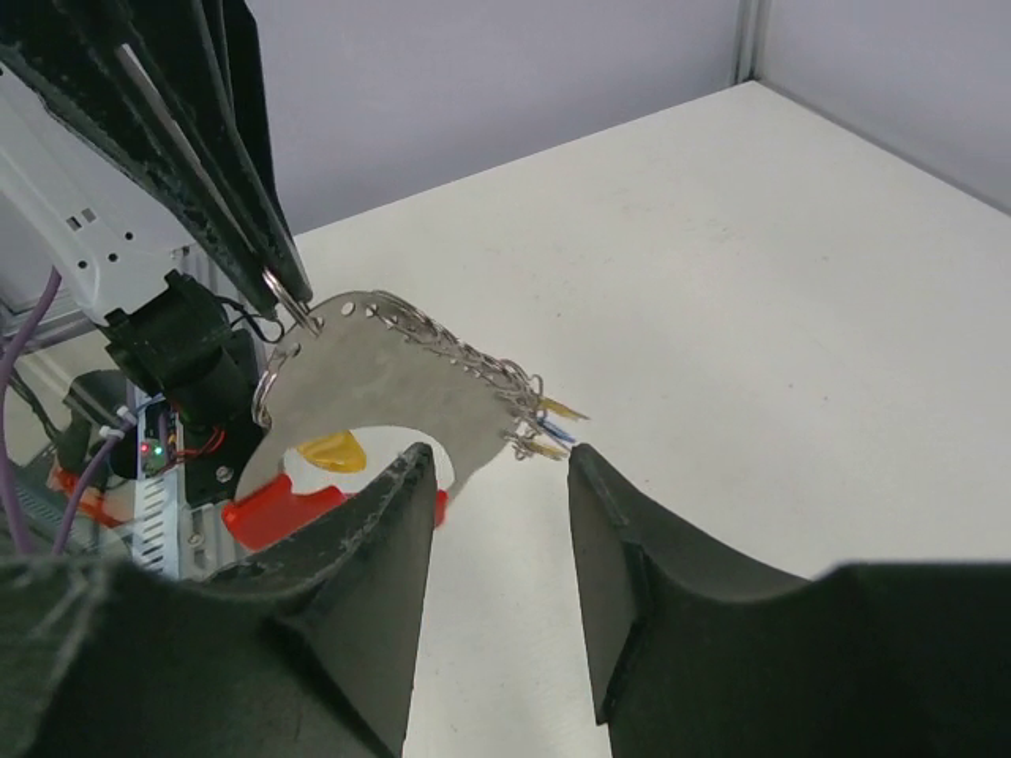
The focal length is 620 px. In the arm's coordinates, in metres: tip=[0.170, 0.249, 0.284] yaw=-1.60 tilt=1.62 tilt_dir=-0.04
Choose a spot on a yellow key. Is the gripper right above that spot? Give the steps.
Yellow key: pixel (338, 454)
Where the gripper would land: (575, 732)
Error right in the picture: about -0.052 m
Error up in the picture: about 0.019 m
Picture right, in the arm's axes = (cos(yaw), sin(yaw)) = (cos(-1.60), sin(-1.60)) = (-0.029, -1.000)
Picture up, in the arm's axes = (-sin(yaw), cos(yaw)) = (1.000, -0.029)
Move = error right * picture right + error up * picture up = -0.052 * (-0.029, -1.000) + 0.019 * (1.000, -0.029) = (0.021, 0.051) m
Target = tip + move = (0.170, 0.249) + (0.021, 0.051) = (0.191, 0.300) m
Distance to move = sqrt(0.021^2 + 0.051^2) = 0.055 m
Lined up (within 0.02 m)? 0.055 >= 0.02, so no
